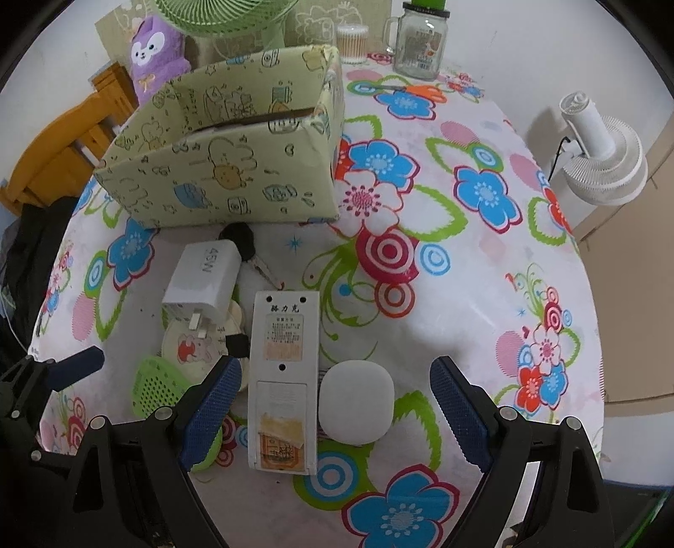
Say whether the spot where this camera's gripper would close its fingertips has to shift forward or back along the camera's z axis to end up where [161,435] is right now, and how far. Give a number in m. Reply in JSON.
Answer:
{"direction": "back", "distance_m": 0.073}

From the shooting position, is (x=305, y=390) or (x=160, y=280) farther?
(x=160, y=280)

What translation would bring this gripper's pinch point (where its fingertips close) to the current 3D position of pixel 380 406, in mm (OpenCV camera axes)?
(27, 36, 17)

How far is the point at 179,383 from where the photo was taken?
0.484 feet

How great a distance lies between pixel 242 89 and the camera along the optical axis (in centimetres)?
20.2

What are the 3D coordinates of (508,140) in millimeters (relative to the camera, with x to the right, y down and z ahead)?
(239, -203, 254)

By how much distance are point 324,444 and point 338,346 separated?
0.070 metres

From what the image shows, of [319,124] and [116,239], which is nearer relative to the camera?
[319,124]

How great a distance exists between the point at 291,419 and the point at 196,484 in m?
0.112

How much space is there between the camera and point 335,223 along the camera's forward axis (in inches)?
8.20

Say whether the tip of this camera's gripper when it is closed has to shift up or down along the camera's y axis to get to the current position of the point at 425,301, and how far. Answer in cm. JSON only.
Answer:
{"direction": "up", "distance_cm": 2.7}

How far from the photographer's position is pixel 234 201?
175 mm

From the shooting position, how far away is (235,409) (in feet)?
0.531

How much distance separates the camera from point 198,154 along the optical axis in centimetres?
12.6

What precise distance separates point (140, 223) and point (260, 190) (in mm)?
151

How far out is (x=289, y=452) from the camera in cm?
13.3

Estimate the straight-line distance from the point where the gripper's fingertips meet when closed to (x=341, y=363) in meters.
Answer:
0.030

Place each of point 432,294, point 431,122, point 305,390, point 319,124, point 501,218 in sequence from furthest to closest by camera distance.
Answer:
point 431,122 > point 501,218 > point 432,294 > point 305,390 > point 319,124

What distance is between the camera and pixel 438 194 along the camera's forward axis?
0.216 metres

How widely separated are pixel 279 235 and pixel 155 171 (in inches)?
4.47

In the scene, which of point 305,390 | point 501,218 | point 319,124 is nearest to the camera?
point 319,124

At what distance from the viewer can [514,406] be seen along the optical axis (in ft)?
0.499

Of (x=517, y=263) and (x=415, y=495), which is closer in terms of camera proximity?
(x=415, y=495)

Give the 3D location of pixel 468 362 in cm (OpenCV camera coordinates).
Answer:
(9.8, 5.4, 16.7)

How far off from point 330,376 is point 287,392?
0.029 m

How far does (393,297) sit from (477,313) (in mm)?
69

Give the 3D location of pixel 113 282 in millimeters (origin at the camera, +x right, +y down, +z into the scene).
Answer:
(-233, -7, 199)
